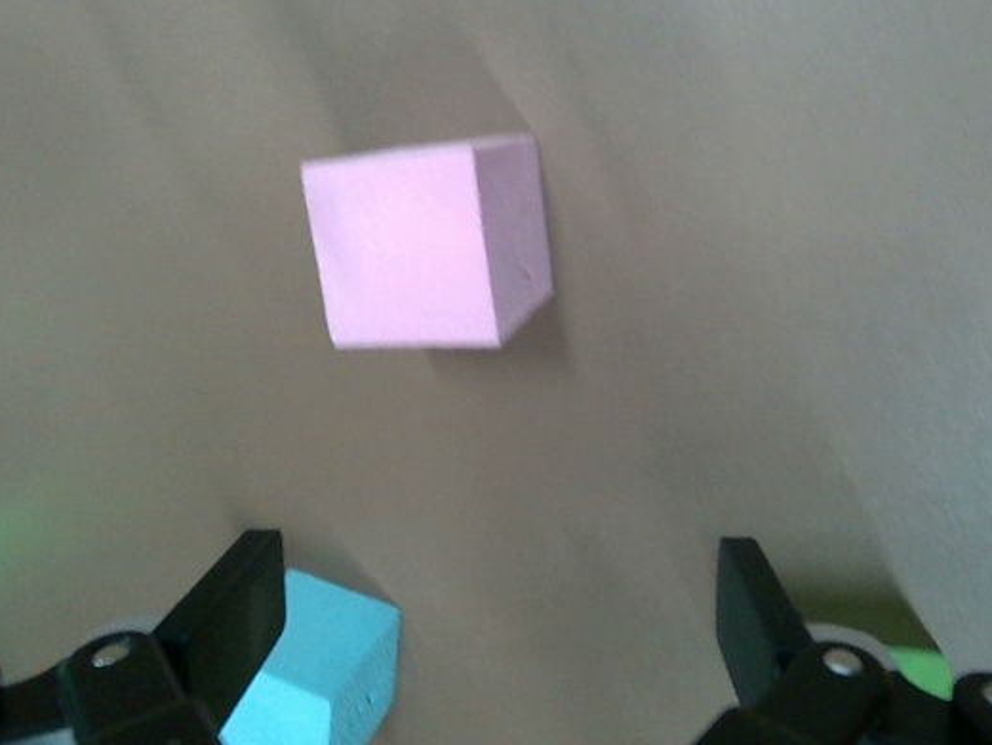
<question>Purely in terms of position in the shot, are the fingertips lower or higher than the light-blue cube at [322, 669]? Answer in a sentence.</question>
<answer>The fingertips are higher in the shot.</answer>
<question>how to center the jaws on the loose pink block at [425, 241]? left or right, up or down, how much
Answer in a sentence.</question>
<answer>Shift it 0.028 m left and 0.073 m up.</answer>
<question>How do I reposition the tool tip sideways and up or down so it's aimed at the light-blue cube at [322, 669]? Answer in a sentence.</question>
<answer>Slide 0.085 m left and 0.107 m down.</answer>
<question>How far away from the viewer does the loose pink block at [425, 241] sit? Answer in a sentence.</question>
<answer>It's about 0.227 m away.</answer>
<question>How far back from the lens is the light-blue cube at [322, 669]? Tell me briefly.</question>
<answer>Estimated at 0.308 m.</answer>
